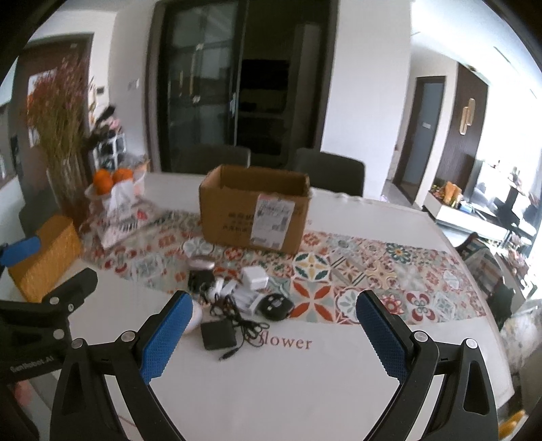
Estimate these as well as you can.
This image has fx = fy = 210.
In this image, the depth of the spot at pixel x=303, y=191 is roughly 50.3 centimeters.
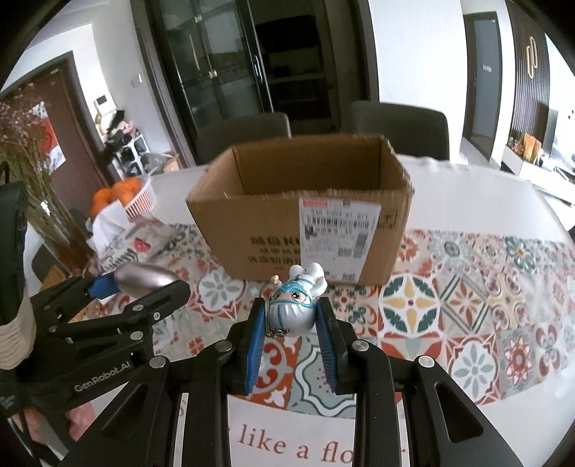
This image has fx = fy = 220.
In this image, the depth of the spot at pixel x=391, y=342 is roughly 22.9 centimeters.
